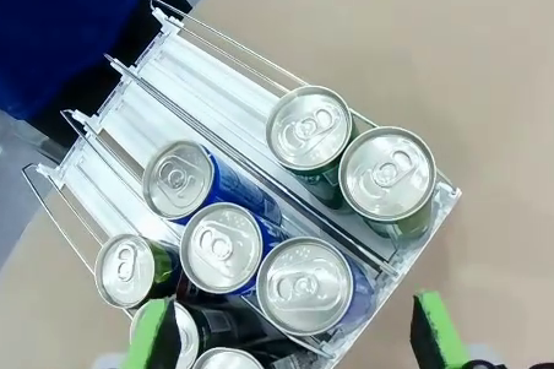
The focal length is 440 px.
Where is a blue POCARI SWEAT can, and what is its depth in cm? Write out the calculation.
Position in the image: (314, 291)
Endpoints: (316, 238), (316, 334)
Apparent span = 334 − 238 = 96 px
Physical span ≈ 5.0 cm
Distance = focal length × physical span / apparent span = 440 × 5.0 / 96 = 22.9 cm
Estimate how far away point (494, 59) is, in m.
0.376
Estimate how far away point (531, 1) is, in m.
0.381
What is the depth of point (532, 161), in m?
0.341
